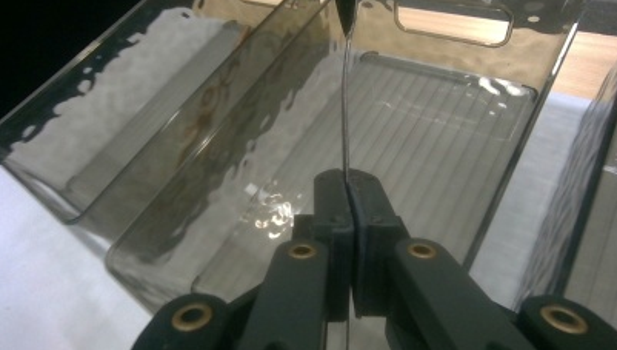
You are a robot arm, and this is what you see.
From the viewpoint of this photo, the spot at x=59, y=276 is 269 mm away.
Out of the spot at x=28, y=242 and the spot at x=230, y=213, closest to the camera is the spot at x=230, y=213.
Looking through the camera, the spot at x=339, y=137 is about 268 mm away.
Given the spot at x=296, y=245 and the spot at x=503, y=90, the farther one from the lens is the spot at x=503, y=90.
